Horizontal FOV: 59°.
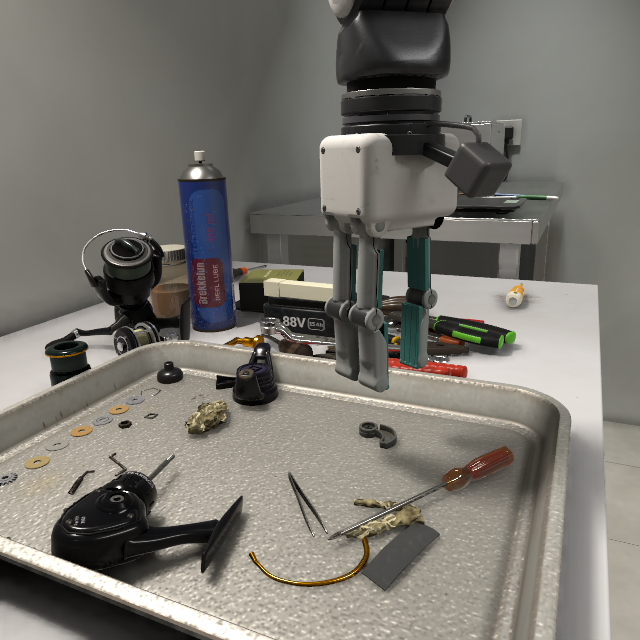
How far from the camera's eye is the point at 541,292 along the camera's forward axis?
867 mm

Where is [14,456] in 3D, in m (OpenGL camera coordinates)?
(-0.237, -0.106, -0.437)

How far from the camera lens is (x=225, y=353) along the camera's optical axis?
22.76 inches

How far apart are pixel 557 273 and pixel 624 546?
0.925 metres

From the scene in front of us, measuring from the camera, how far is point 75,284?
842 mm

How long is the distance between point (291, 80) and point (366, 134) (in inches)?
45.37

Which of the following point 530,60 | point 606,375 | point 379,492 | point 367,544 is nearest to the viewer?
point 367,544

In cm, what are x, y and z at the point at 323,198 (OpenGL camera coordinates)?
(0.2, 7.9, -36.5)

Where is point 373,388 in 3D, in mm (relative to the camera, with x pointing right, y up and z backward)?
(36, -46, -376)

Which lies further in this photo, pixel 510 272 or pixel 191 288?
pixel 510 272

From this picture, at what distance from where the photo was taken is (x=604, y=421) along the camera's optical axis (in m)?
2.045

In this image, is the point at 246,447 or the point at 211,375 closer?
the point at 246,447

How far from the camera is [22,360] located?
0.646 meters

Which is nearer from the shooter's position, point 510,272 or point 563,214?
point 510,272

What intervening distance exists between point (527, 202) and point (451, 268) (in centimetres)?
85.8

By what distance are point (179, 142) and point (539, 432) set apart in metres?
0.831

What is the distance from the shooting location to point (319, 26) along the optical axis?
4.856 feet

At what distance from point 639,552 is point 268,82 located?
4.740ft

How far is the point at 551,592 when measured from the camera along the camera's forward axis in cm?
25.3

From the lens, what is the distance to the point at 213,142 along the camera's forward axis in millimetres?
1114

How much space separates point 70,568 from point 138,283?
0.411 meters

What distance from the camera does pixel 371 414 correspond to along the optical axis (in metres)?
0.487

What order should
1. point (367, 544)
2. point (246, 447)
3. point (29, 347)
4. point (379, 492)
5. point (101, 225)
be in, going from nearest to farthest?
point (367, 544) < point (379, 492) < point (246, 447) < point (29, 347) < point (101, 225)
